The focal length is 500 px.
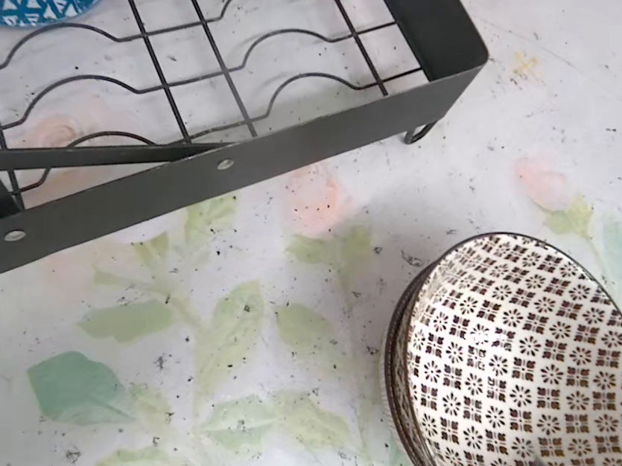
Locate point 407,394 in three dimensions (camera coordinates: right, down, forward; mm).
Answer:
(37, 58, 199)

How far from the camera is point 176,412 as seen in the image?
0.824 ft

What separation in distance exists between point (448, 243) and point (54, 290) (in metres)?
0.229

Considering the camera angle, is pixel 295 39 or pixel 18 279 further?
pixel 295 39

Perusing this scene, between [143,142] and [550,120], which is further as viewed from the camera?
[550,120]

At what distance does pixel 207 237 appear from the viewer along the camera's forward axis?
28.3cm

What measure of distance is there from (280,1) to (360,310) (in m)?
0.194

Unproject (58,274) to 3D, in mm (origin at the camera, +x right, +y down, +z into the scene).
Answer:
(-134, 20, 258)

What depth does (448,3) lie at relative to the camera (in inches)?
11.43

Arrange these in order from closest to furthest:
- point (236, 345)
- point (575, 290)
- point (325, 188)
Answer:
1. point (575, 290)
2. point (236, 345)
3. point (325, 188)

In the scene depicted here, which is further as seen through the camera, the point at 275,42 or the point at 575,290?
the point at 275,42

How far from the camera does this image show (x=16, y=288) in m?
0.251

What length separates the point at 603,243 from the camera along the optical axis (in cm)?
34.5

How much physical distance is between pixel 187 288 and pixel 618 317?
0.690ft

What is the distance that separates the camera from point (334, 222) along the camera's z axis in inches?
12.00

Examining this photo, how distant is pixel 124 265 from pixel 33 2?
16.1cm

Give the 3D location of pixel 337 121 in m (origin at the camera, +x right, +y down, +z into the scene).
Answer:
(0.012, -0.053, 0.252)

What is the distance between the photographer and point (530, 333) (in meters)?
0.267

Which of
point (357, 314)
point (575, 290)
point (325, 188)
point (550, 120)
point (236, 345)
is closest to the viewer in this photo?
point (575, 290)

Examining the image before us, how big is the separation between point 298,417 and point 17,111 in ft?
0.739

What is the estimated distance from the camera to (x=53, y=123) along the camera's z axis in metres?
0.281

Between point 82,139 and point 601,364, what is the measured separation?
0.288 m

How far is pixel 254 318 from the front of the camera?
275mm
